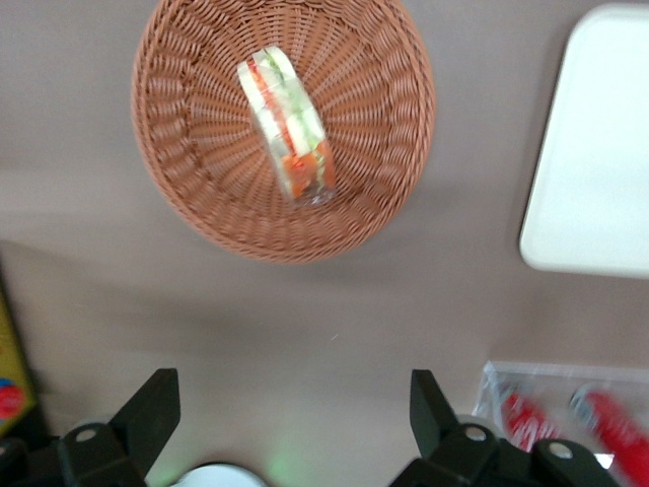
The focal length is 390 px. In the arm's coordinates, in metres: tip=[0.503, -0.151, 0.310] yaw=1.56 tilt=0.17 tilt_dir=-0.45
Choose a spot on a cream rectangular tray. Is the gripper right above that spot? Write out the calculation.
Cream rectangular tray: pixel (597, 152)
Spot straight below the gripper: (334, 211)
Offset right in the image ≈ 0.283 m
Offset up in the image ≈ 0.064 m
Image right, in the arm's axes = (cos(yaw), sin(yaw)) = (cos(1.56), sin(1.56)) = (0.011, 1.000)
Image up, in the arm's axes = (-sin(yaw), cos(yaw)) = (-1.000, 0.011)
Move = offset right * image right + offset up * image up = 0.283 * (0.011, 1.000) + 0.064 * (-1.000, 0.011) = (-0.061, 0.284) m
Target = tip + move = (0.503, -0.151) + (-0.061, 0.284) = (0.442, 0.133) m
Length of the move = sqrt((-0.061)^2 + 0.284^2) = 0.290 m
Lined up (within 0.02 m)? 0.290 >= 0.02, so no
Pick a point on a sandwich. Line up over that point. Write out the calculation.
Sandwich: pixel (286, 138)
Spot straight below the gripper: (334, 211)
Offset right in the image ≈ -0.034 m
Offset up in the image ≈ 0.086 m
Image right, in the arm's axes = (cos(yaw), sin(yaw)) = (cos(1.56), sin(1.56)) = (0.011, 1.000)
Image up, in the arm's axes = (-sin(yaw), cos(yaw)) = (-1.000, 0.011)
Move = offset right * image right + offset up * image up = -0.034 * (0.011, 1.000) + 0.086 * (-1.000, 0.011) = (-0.086, -0.033) m
Target = tip + move = (0.503, -0.151) + (-0.086, -0.033) = (0.417, -0.184) m
Length of the move = sqrt((-0.086)^2 + (-0.033)^2) = 0.092 m
Lined up to begin with (within 0.02 m)? 0.092 >= 0.02, so no
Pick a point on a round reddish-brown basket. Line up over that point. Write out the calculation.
Round reddish-brown basket: pixel (192, 183)
Spot straight below the gripper: (334, 211)
Offset right in the image ≈ -0.155 m
Offset up in the image ≈ 0.035 m
Image right, in the arm's axes = (cos(yaw), sin(yaw)) = (cos(1.56), sin(1.56)) = (0.011, 1.000)
Image up, in the arm's axes = (-sin(yaw), cos(yaw)) = (-1.000, 0.011)
Move = offset right * image right + offset up * image up = -0.155 * (0.011, 1.000) + 0.035 * (-1.000, 0.011) = (-0.037, -0.155) m
Target = tip + move = (0.503, -0.151) + (-0.037, -0.155) = (0.466, -0.306) m
Length of the move = sqrt((-0.037)^2 + (-0.155)^2) = 0.159 m
Lined up to begin with (within 0.02 m)? 0.159 >= 0.02, so no
